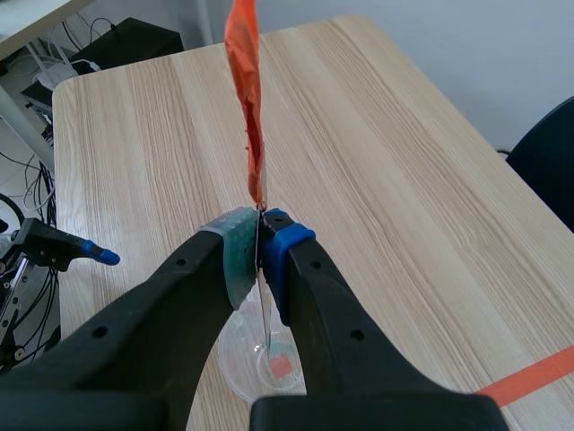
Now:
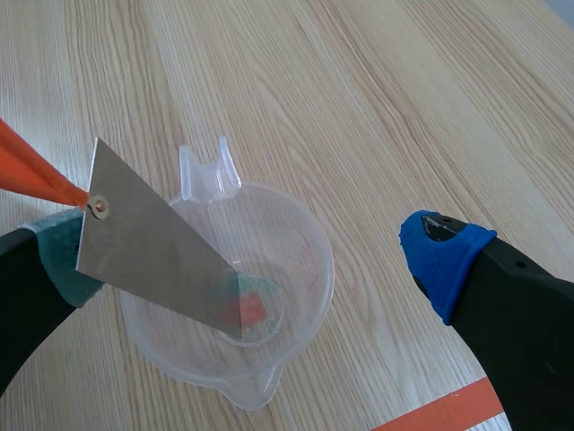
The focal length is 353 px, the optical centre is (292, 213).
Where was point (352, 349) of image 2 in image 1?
hidden
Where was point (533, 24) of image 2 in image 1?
[472, 153]
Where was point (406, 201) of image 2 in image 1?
[384, 288]
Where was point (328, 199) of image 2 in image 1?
hidden
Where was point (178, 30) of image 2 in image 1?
[224, 161]
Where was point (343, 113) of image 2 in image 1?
[340, 224]
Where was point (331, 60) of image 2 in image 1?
[331, 183]
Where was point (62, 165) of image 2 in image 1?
[150, 264]
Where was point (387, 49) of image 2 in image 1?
[370, 174]
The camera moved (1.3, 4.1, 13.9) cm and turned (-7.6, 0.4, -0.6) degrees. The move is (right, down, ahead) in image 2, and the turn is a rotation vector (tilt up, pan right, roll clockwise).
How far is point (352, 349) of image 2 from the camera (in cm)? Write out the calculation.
In image 1: hidden, so can't triangulate
Depth by eye ~ 22.5 cm
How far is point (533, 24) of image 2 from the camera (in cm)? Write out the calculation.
In image 1: (472, 153)
Lens distortion: small
Corrected for the turn = (472, 153) rotated by (7.6, -0.4, 0.6) degrees = (475, 106)
Parallax in y = 106 - 24 = 82 px
Pixels from centre = 106 - 213 = -107 px
Depth = (focal length * move down - pixels from centre * move ahead) / parallax = (353 * 4.1 - (-107) * 13.9) / 82 = (1447.3 - (-1487.3)) / 82 = 2934.6 / 82 = 35.8 cm
